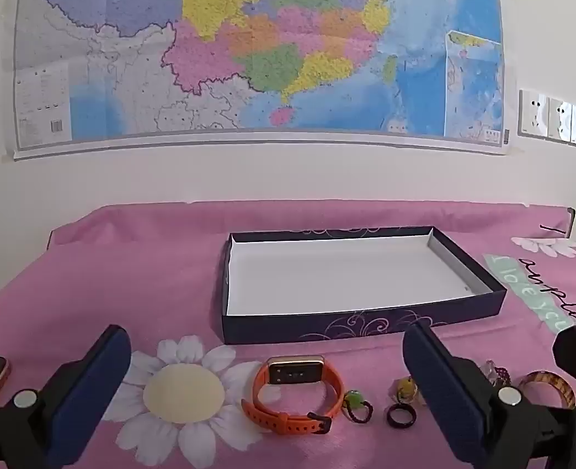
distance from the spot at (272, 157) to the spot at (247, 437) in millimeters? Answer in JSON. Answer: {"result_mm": 415}
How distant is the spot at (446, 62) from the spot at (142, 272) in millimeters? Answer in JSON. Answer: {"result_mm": 573}
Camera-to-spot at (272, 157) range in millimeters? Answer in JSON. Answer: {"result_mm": 524}
